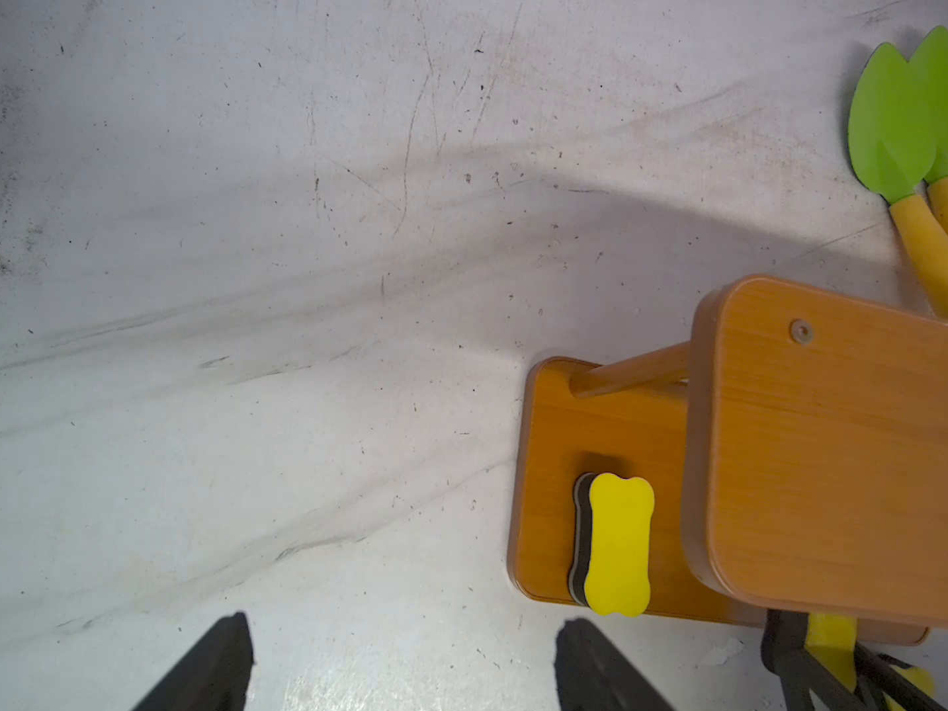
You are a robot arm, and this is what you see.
**Is the gripper to the left of the yellow eraser at pixel column 612, row 500 in the image?**
yes

**Along the gripper's forward direction, how far do the fingertips have left to the yellow eraser at pixel column 612, row 500?**
5.3 inches

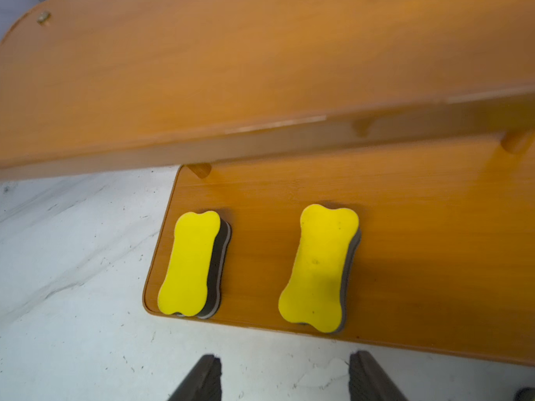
**Is the gripper to the left of the yellow eraser at pixel column 311, row 298 in the image?**
yes

**Along the gripper's forward direction, how far do the fingertips have left to the yellow eraser at pixel column 311, row 298?**
2.2 inches

